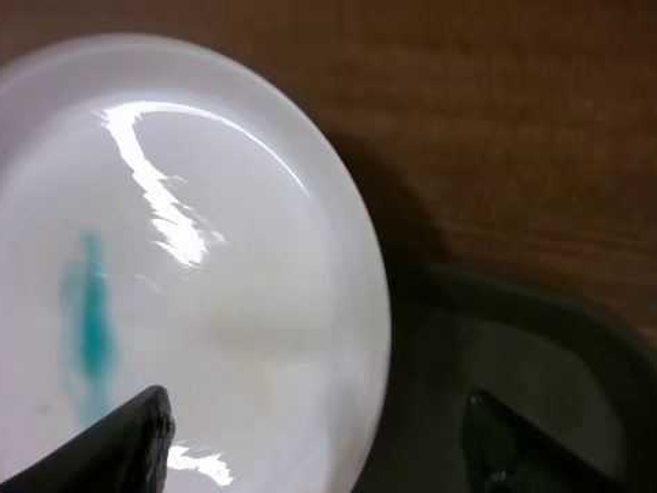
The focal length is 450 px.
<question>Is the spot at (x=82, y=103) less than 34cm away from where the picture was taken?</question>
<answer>Yep</answer>
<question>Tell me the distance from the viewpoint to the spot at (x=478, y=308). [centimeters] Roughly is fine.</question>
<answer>Roughly 16cm.</answer>
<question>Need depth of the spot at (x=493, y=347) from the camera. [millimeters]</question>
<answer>That's 155mm.</answer>
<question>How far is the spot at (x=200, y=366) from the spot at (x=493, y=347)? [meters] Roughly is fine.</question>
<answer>That's roughly 0.10m.</answer>
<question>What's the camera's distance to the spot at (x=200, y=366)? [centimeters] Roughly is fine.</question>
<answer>Looks like 16cm.</answer>
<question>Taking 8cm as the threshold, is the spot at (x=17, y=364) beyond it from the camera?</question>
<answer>Yep</answer>
